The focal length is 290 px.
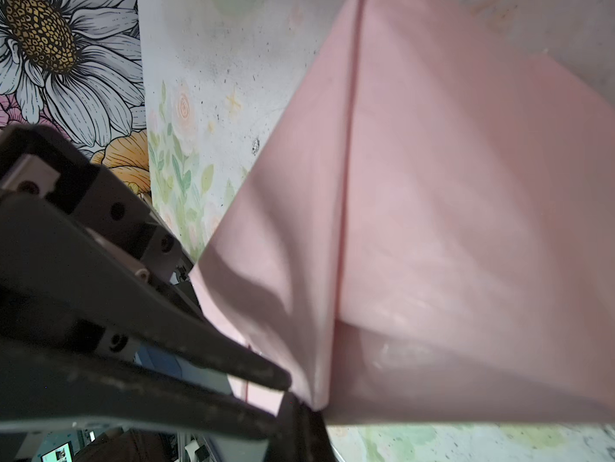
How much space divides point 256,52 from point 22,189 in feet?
0.810

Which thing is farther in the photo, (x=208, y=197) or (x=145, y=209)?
(x=208, y=197)

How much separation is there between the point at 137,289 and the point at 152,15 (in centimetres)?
52.2

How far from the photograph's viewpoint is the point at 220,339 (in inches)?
2.60

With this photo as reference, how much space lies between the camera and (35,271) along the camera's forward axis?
65 mm

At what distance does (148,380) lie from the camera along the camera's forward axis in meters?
0.060

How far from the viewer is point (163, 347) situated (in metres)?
0.064

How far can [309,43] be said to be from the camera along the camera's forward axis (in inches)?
9.23

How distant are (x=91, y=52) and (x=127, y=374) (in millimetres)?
653

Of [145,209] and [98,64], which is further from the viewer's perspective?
[98,64]

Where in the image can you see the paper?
[475, 235]

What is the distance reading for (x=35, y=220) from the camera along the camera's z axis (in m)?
0.070

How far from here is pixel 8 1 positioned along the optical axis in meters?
0.426

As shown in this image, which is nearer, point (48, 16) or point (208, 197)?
point (208, 197)

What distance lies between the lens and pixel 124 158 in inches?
24.28

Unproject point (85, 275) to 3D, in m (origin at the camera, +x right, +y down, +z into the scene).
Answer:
(-0.053, 0.010, 0.067)

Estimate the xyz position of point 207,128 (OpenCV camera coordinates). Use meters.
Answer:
(-0.134, -0.126, 0.386)

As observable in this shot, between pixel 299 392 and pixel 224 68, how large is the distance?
340 millimetres
